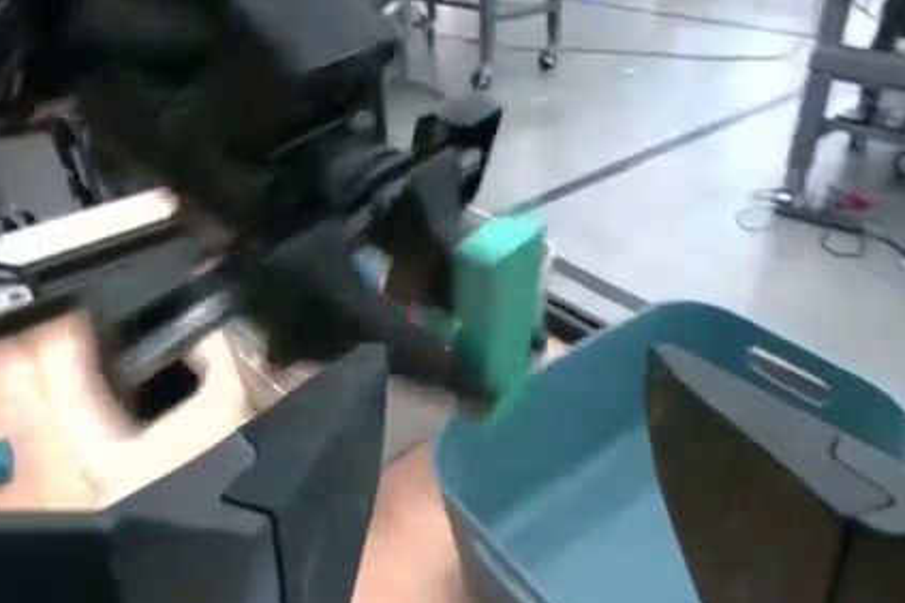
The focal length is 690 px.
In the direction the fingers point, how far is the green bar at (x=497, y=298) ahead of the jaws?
About 3.4 in along the axis.
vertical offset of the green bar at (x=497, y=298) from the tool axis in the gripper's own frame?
Move the gripper 1.1 in down.
